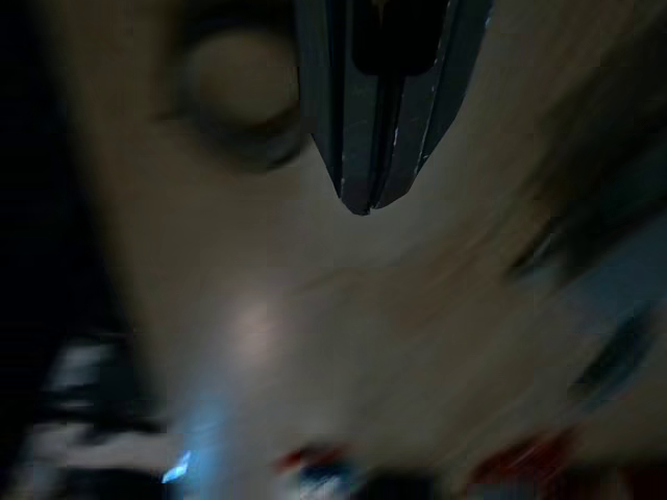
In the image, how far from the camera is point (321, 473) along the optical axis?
46.2cm

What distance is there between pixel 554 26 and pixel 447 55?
0.267 ft

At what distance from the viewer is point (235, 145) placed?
0.15 metres

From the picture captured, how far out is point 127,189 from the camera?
17.0 centimetres

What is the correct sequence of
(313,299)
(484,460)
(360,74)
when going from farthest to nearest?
(484,460) > (313,299) > (360,74)

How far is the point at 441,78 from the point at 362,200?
0.116 feet

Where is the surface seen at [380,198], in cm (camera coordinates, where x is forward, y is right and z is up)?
(9.7, 1.1, 1.4)

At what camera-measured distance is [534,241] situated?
186 millimetres

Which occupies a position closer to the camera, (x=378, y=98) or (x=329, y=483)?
(x=378, y=98)

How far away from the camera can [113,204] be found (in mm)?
177

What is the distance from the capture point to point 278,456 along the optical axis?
0.44 metres

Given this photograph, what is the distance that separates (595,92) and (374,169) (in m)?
0.10

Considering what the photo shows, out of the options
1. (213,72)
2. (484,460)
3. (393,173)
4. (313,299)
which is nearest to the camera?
(393,173)

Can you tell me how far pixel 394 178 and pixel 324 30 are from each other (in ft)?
0.11

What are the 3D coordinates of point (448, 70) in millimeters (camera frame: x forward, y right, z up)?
(67, 19, 31)

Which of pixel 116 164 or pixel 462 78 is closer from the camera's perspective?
pixel 462 78

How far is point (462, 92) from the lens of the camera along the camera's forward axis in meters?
0.07

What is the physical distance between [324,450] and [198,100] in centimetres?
37.8

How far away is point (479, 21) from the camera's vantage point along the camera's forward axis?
6.3 cm

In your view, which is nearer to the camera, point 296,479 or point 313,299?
point 313,299

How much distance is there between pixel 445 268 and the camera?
0.671 ft

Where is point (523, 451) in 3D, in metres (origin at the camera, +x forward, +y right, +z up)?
(0.405, 0.189, -0.192)

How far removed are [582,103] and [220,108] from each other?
123mm
